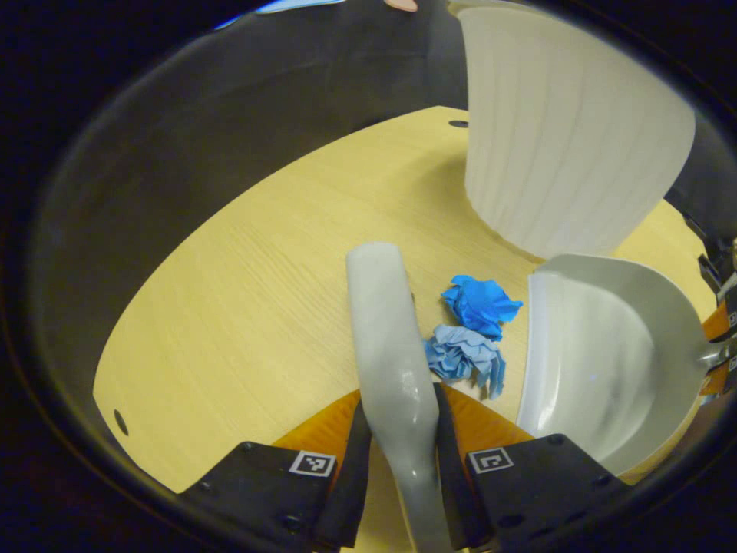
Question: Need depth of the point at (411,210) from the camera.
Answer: about 9.1 inches

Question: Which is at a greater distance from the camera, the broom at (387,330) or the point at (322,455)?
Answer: the broom at (387,330)

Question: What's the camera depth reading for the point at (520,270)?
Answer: about 7.0 inches

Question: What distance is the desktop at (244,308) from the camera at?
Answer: about 7.7 inches

